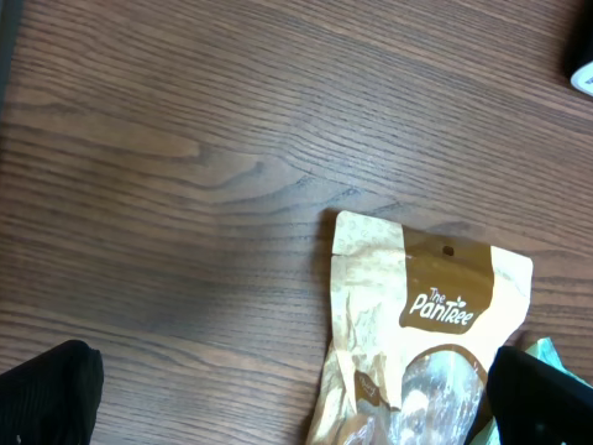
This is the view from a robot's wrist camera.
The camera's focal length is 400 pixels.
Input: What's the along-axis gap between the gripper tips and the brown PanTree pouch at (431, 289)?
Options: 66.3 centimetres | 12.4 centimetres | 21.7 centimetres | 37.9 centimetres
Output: 12.4 centimetres
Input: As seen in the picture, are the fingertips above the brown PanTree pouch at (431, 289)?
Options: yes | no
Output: no
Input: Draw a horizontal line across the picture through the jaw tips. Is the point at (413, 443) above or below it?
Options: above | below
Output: below
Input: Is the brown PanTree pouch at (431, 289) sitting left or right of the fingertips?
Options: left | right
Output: right
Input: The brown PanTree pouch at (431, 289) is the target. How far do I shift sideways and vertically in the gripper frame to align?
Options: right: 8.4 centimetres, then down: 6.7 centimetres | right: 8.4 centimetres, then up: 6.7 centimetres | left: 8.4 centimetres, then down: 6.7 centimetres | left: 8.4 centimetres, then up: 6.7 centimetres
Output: right: 8.4 centimetres, then down: 6.7 centimetres
